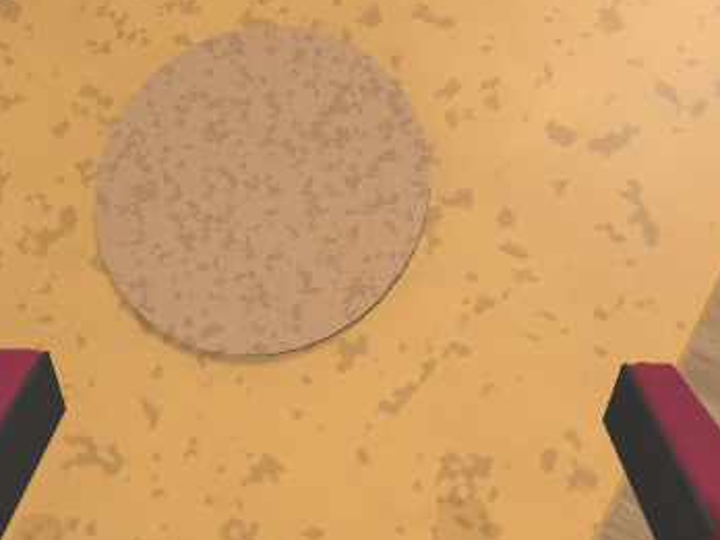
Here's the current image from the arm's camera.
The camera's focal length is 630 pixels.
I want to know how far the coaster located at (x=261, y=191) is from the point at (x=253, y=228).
1.1 centimetres
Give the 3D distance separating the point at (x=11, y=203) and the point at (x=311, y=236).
9.7 centimetres
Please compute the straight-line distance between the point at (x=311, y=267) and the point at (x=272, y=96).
5.4 centimetres
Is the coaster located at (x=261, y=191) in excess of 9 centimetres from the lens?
yes
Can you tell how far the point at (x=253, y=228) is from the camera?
17.8 centimetres
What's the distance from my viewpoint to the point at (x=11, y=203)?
19.3 centimetres
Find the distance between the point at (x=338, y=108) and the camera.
18.2 centimetres
